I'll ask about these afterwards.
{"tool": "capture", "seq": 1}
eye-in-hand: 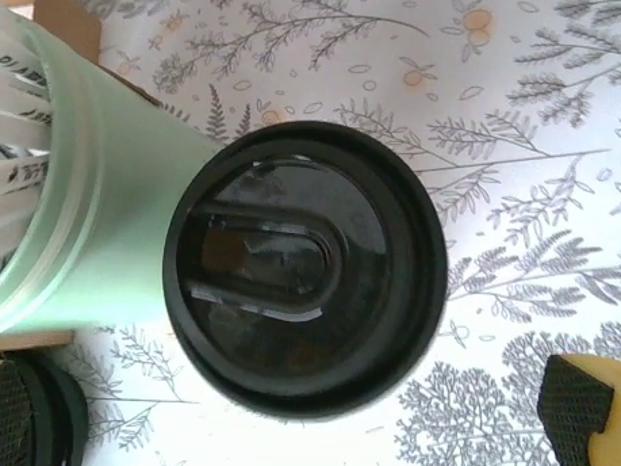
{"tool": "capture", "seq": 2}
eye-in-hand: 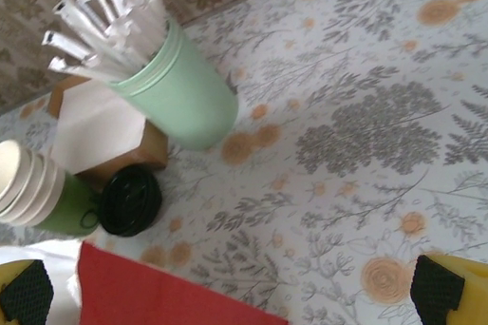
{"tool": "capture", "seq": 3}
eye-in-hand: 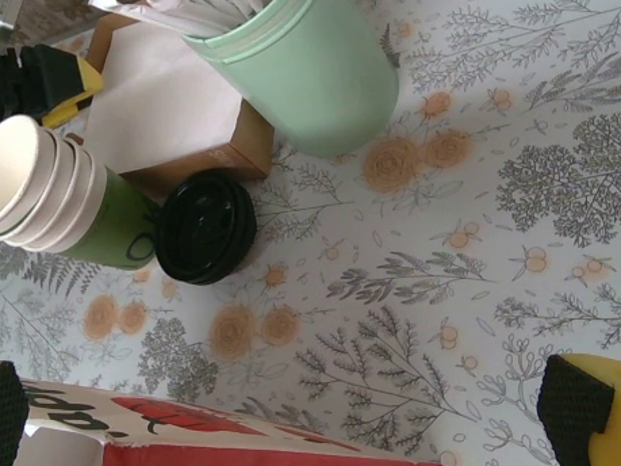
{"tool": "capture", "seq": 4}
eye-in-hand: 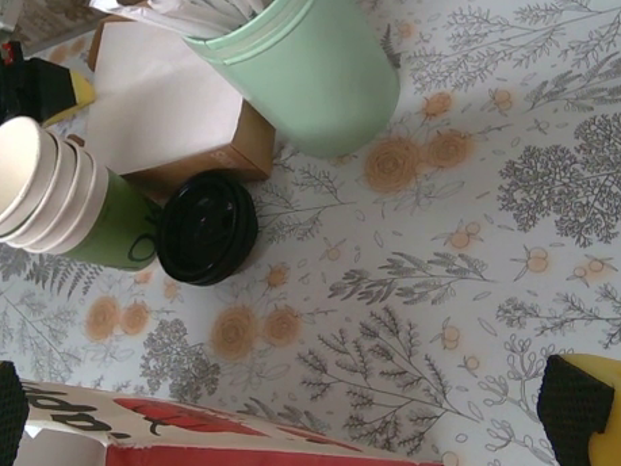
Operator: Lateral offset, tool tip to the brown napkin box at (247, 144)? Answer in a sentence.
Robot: The TCP must translate sideways to align with the brown napkin box at (247, 144), by 23 millimeters to the left.
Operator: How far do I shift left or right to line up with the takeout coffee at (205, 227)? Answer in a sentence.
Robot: The lateral offset of the takeout coffee at (205, 227) from the gripper fingertips is 57 millimeters to the left.
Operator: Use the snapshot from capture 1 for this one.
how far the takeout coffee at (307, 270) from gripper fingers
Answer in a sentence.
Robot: The Euclidean distance from the gripper fingertips to the takeout coffee at (307, 270) is 56 millimeters.
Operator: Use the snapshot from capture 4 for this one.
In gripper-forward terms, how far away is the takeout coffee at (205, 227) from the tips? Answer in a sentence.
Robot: Along where the gripper points, the separation between its tips and the takeout coffee at (205, 227) is 308 millimeters.
